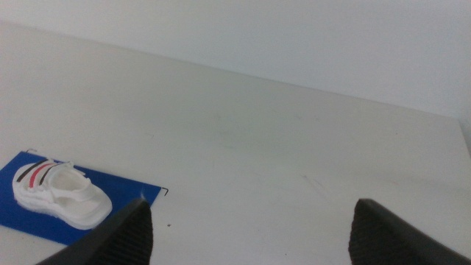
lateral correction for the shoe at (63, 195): left
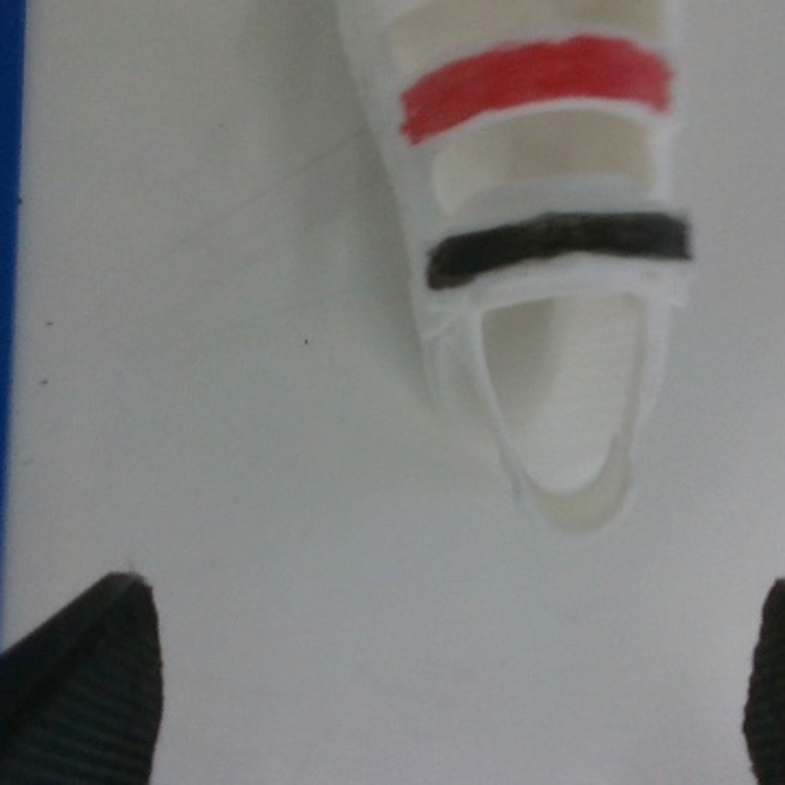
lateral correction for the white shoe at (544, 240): right
